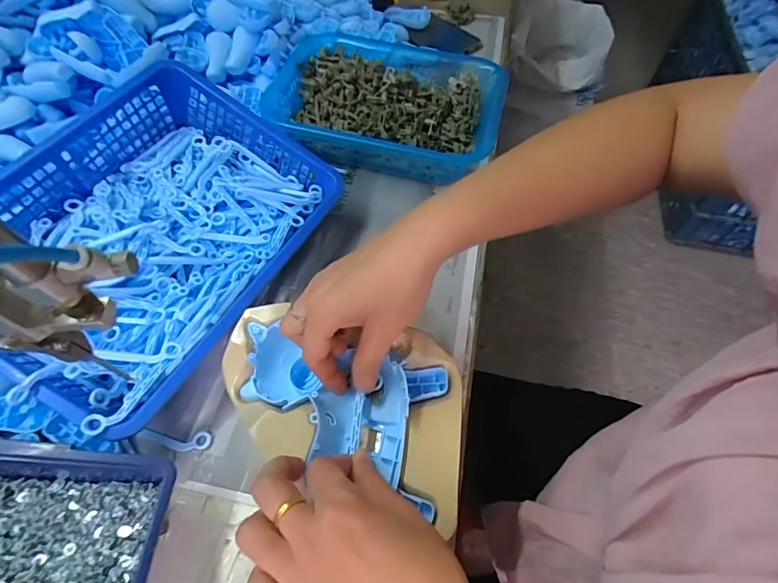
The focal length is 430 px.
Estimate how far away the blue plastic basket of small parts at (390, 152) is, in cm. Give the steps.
Opposite edges: (269, 83), (499, 131)
Physical size ~ 27.7 cm
Apparent size = sqrt((499 - 269)**2 + (131 - 83)**2) = 235 px
Depth = focal length * physical size / apparent size = 430 * 27.7 / 235 = 50.7 cm
